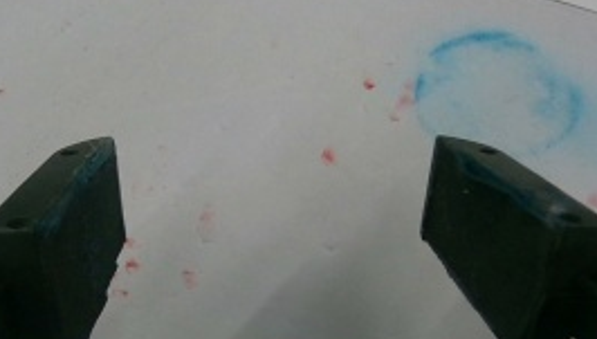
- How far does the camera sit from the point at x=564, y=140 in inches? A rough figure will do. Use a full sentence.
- The range from the camera to the point at x=564, y=140 is 6 inches.
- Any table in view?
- Yep.
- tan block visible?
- Nope.
